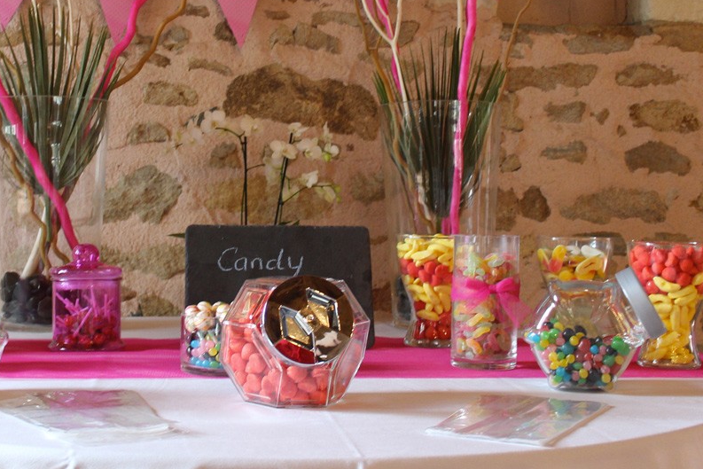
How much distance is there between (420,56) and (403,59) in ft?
0.14

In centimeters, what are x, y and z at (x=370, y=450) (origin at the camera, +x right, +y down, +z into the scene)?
(2, 21, 94)

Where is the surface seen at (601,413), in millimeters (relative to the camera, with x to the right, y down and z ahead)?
(292, 208, 1154)

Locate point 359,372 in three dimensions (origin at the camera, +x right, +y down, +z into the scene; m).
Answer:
(0.01, 0.20, 1.37)

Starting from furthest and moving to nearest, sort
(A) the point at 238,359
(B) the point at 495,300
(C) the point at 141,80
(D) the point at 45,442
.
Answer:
1. (C) the point at 141,80
2. (B) the point at 495,300
3. (A) the point at 238,359
4. (D) the point at 45,442

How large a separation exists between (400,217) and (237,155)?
615 millimetres

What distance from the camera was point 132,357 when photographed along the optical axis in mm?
1455

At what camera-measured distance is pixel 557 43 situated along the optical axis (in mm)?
2295

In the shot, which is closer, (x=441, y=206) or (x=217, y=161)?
(x=441, y=206)

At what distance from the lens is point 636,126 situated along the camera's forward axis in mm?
2342

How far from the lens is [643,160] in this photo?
7.71ft

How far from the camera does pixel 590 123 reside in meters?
2.33

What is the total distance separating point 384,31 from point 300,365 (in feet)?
4.23

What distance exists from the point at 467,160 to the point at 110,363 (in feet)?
2.37

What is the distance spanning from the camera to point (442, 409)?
1.16m

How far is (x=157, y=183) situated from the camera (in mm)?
2192

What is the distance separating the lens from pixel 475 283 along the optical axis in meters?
1.39

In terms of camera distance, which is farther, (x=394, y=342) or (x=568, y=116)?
(x=568, y=116)

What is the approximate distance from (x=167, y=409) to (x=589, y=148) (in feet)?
4.97

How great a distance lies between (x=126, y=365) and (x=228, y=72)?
1018 mm

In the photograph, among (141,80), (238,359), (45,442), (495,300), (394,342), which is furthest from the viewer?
(141,80)

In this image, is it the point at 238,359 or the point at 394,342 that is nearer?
the point at 238,359

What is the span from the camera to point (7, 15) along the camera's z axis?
2092 millimetres
